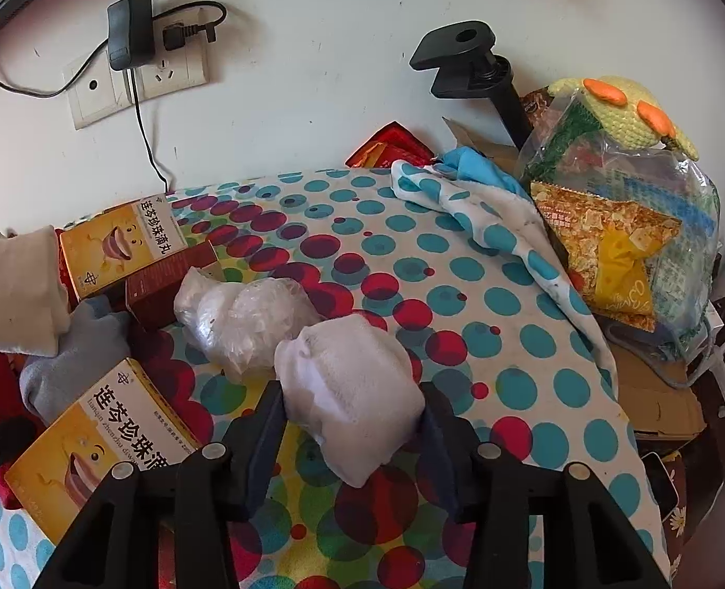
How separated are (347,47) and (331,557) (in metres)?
0.366

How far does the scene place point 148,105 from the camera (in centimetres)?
22.9

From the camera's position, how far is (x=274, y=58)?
23.5 centimetres

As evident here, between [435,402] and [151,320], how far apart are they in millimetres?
162

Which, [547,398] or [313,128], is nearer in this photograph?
[547,398]

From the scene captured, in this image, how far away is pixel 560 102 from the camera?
21.6 centimetres

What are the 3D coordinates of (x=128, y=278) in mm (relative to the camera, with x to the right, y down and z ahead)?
(-142, -12, 158)

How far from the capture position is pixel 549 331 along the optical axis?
0.170 metres

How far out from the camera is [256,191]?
11.40 inches

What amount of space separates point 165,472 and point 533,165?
33.5 centimetres

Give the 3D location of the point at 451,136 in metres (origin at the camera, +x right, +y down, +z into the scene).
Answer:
(0.101, -0.178, 0.320)

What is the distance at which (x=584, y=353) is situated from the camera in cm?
15.7

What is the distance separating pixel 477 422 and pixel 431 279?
0.096m

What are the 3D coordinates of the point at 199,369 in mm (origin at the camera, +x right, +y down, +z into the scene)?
(-86, 39, 150)

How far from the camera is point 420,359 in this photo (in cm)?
15.7

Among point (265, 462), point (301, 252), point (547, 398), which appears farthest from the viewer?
point (301, 252)

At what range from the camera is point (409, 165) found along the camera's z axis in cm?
26.2

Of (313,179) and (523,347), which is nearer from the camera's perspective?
(523,347)

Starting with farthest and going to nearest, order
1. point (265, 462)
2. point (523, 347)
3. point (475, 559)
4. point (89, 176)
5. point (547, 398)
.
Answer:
point (89, 176), point (523, 347), point (547, 398), point (265, 462), point (475, 559)

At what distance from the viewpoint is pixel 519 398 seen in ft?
0.458

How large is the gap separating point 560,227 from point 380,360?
0.567ft

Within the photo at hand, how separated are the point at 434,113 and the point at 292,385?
0.316 metres

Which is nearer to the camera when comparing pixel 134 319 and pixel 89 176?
pixel 134 319
